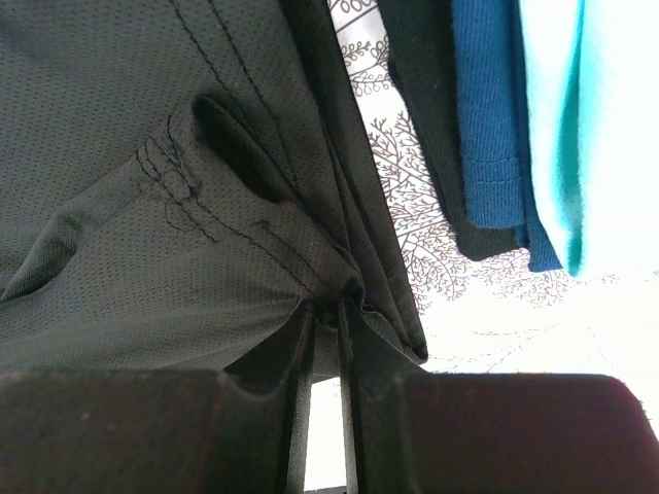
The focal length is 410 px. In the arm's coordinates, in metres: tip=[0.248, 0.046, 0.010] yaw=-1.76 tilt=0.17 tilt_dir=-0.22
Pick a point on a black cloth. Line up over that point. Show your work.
Black cloth: at (422, 62)
Spot straight below the gripper: (326, 303)
Offset right in the picture ≈ 0.021 m
Offset up in the picture ≈ 0.087 m
Picture right, in the arm's axes = (cos(yaw), sin(yaw)) = (cos(-1.76), sin(-1.76)) = (-0.188, -0.982)
Picture up, in the arm's axes = (-sin(yaw), cos(yaw)) = (0.982, -0.188)
Move = offset right × picture right + offset up × picture up = 0.021 × (-0.188, -0.982) + 0.087 × (0.982, -0.188) = (0.081, -0.037) m
New position = tip + move = (0.248, 0.046) + (0.081, -0.037) = (0.329, 0.009) m
Length of the move = √(0.081² + (-0.037)²) = 0.089 m
Lined up already (within 0.02 m)? 0.089 ≥ 0.02, so no
